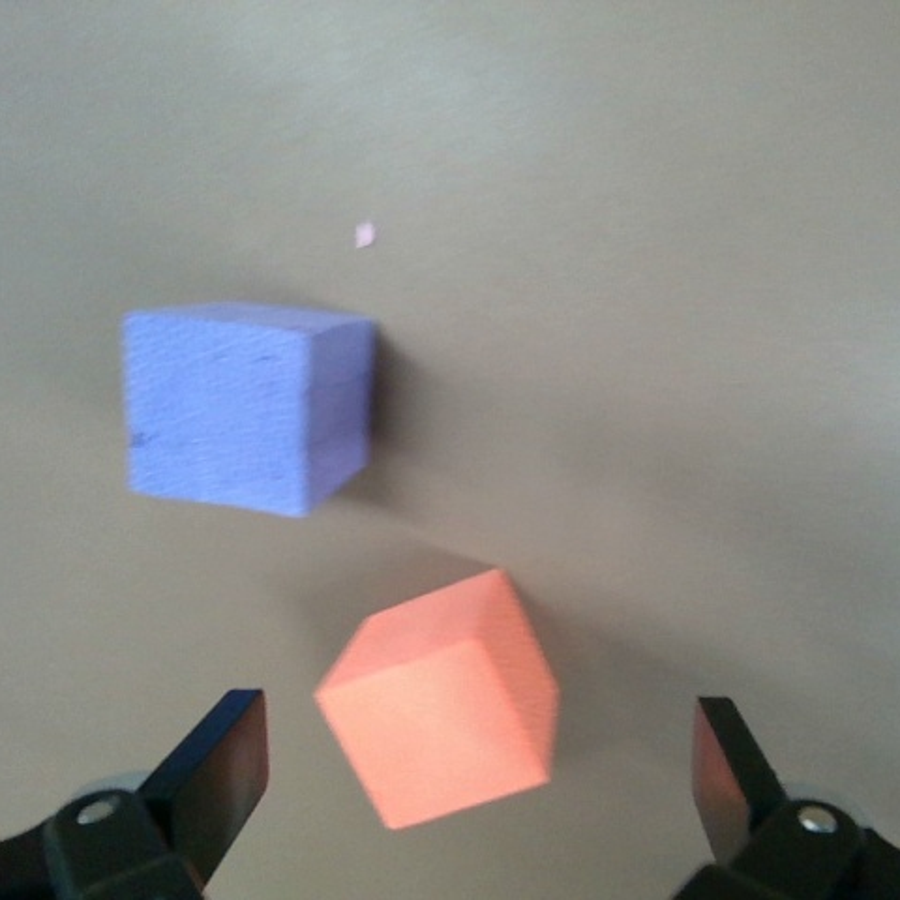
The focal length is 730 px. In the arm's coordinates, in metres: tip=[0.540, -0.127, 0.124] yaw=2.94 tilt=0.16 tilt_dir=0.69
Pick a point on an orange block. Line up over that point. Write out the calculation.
Orange block: pixel (439, 694)
Spot straight below the gripper: (535, 543)
Offset right in the image ~ -0.028 m
Offset up in the image ~ -0.034 m
Image right, in the arm's axes = (cos(yaw), sin(yaw)) = (cos(2.94), sin(2.94)) = (-0.980, 0.200)
Image up, in the arm's axes = (-sin(yaw), cos(yaw)) = (-0.200, -0.980)
Move = offset right * image right + offset up * image up = -0.028 * (-0.980, 0.200) + (-0.034) * (-0.200, -0.980) = (0.034, 0.028) m
Target = tip + move = (0.540, -0.127) + (0.034, 0.028) = (0.574, -0.099) m
Length of the move = sqrt(0.034**2 + 0.028**2) = 0.044 m
Lined up before moving (within 0.02 m)? 0.044 >= 0.02, so no
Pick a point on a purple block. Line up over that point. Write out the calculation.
Purple block: pixel (248, 398)
Spot straight below the gripper: (535, 543)
Offset right in the image ~ -0.082 m
Offset up in the image ~ 0.067 m
Image right, in the arm's axes = (cos(yaw), sin(yaw)) = (cos(2.94), sin(2.94)) = (-0.980, 0.200)
Image up, in the arm's axes = (-sin(yaw), cos(yaw)) = (-0.200, -0.980)
Move = offset right * image right + offset up * image up = -0.082 * (-0.980, 0.200) + 0.067 * (-0.200, -0.980) = (0.067, -0.082) m
Target = tip + move = (0.540, -0.127) + (0.067, -0.082) = (0.607, -0.209) m
Length of the move = sqrt(0.067**2 + (-0.082)**2) = 0.106 m
Lined up before moving (within 0.02 m)? 0.106 >= 0.02, so no
